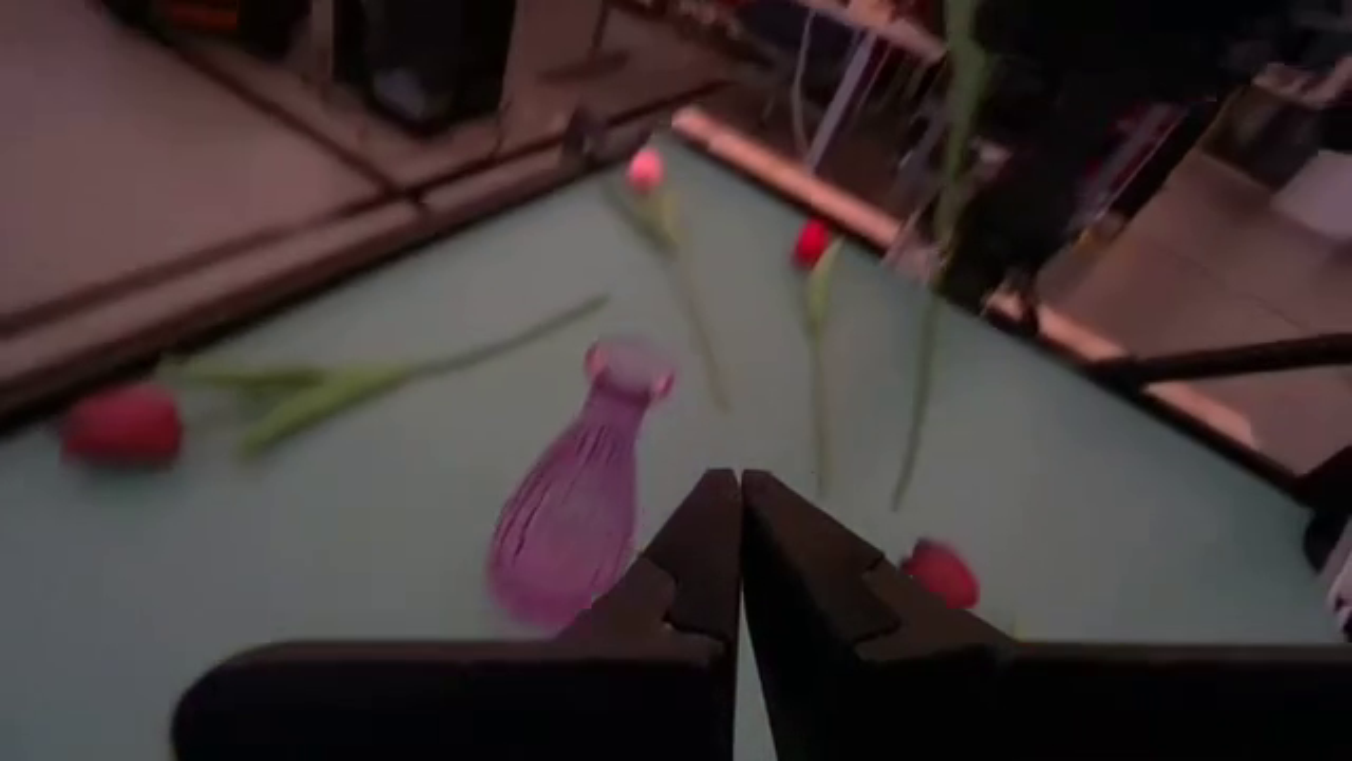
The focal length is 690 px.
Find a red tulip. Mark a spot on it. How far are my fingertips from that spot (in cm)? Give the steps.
Where the fingertips would meet: pixel (743, 506), depth ≈ 11.0 cm
Red tulip: pixel (123, 423), depth ≈ 30.6 cm
Forward = object depth - fingertip depth = 30.6 - 11.0 = 19.6 cm
Right of the fingertips ≈ -26.2 cm
Down from the fingertips ≈ -0.2 cm
Straight-line distance = √(forward² + right² + down²) = √(19.6² + (-26.2)² + (-0.2)²) = 32.7 cm
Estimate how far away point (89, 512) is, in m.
0.299
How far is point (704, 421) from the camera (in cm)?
46.7
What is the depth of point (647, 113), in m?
3.057
